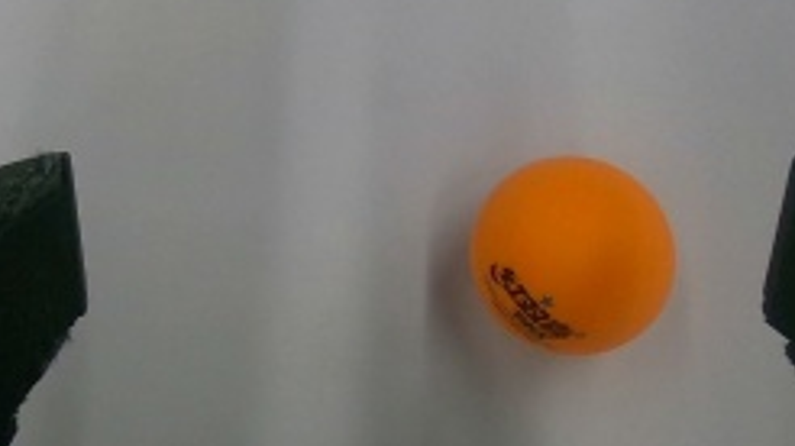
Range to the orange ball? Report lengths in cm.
13.0 centimetres
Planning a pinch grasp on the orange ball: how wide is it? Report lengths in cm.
3.9 centimetres
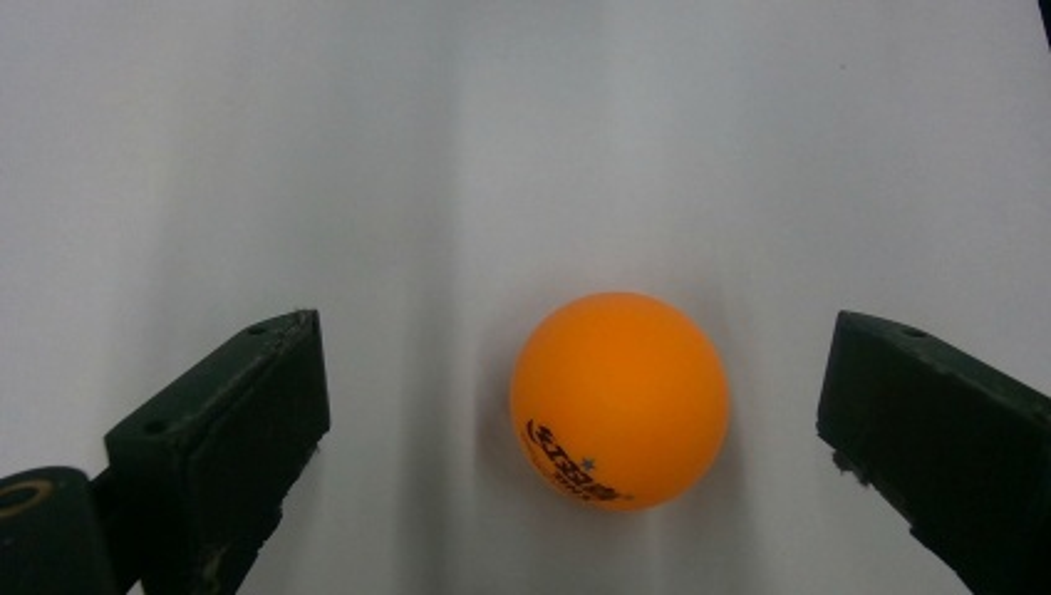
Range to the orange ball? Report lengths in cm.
8.8 centimetres
